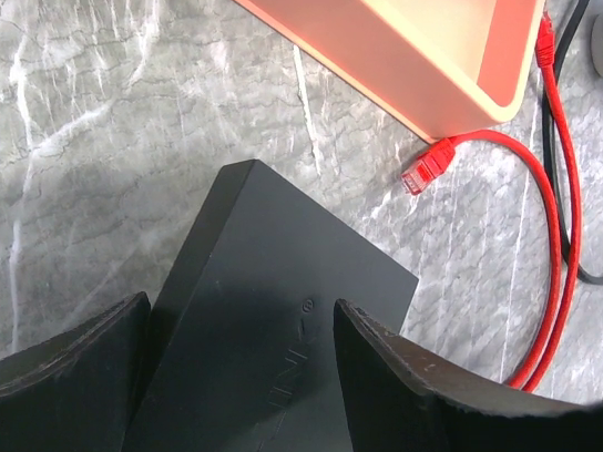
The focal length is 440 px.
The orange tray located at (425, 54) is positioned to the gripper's right.
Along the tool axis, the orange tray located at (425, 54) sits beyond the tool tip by 3.5 inches.
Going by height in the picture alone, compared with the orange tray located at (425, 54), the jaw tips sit lower.
